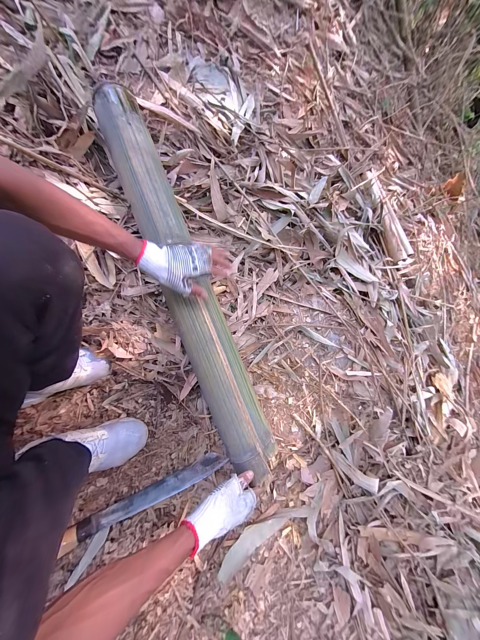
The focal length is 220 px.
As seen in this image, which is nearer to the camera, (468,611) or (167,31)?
(468,611)

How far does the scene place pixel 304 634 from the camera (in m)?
0.491

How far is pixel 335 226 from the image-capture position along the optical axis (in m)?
0.712

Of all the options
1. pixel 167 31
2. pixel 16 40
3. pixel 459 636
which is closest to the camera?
pixel 459 636

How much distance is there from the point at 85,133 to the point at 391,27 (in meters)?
1.982

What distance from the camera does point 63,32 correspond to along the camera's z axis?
0.592 m

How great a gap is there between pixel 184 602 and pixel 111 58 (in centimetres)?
139.1

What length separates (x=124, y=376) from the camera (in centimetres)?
53.9

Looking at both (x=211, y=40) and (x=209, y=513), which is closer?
(x=209, y=513)

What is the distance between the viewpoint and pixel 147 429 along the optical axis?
0.528 meters

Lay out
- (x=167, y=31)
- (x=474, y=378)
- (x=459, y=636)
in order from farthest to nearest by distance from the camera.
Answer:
(x=474, y=378), (x=167, y=31), (x=459, y=636)

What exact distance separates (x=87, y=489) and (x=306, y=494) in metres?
0.526

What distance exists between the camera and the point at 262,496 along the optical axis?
1.820 ft

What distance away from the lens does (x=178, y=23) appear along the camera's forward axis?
0.712 meters

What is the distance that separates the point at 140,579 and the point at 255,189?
0.894m

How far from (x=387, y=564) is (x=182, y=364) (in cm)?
71.1

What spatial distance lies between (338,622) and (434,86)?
2676mm

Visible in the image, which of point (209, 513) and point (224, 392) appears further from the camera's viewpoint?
point (224, 392)

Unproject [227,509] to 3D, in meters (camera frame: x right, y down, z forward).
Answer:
(-0.023, 0.340, 0.388)

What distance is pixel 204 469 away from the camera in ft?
1.750

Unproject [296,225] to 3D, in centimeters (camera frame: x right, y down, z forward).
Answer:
(18.4, -30.7, 70.3)

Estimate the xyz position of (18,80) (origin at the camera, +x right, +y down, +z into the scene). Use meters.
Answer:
(-0.507, -0.547, 0.494)

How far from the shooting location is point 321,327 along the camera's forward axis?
636mm
